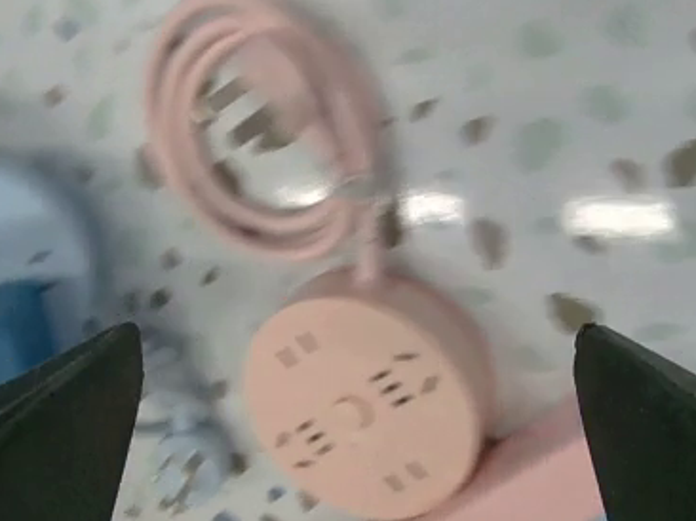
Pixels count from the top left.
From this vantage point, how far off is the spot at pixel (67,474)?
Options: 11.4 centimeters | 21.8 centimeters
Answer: 11.4 centimeters
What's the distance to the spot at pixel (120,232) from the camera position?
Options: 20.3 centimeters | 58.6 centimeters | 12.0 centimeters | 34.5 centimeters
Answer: 34.5 centimeters
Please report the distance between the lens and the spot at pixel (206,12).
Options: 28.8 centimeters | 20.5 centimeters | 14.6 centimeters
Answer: 28.8 centimeters
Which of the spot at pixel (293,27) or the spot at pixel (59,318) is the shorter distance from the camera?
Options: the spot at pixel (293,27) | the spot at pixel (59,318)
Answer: the spot at pixel (293,27)
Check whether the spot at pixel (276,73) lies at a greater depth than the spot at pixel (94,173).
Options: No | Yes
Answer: No
